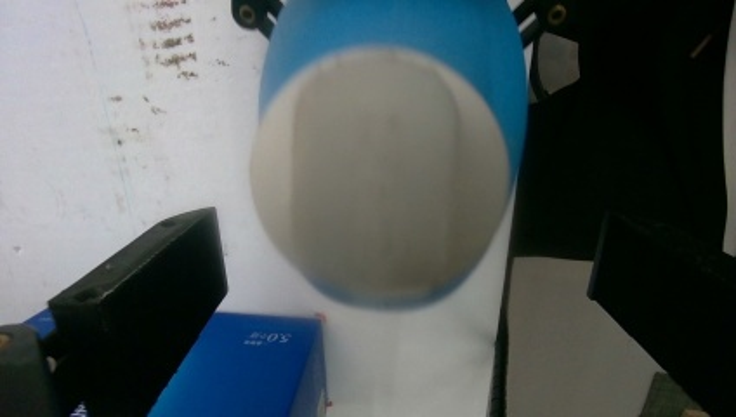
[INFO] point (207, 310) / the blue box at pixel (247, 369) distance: 200mm
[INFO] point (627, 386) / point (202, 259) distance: 1349mm
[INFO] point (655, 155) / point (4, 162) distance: 549mm
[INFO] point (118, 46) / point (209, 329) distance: 219mm
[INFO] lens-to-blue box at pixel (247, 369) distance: 263mm
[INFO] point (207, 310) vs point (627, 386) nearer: point (207, 310)
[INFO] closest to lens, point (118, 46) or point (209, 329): point (118, 46)
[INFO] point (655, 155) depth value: 338mm
